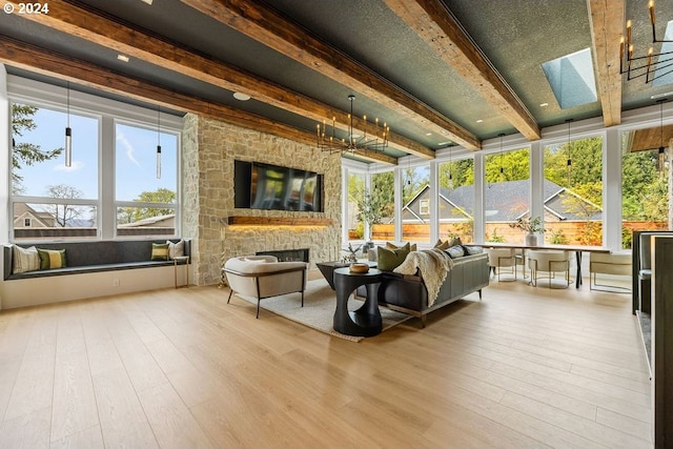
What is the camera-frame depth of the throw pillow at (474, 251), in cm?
477.7
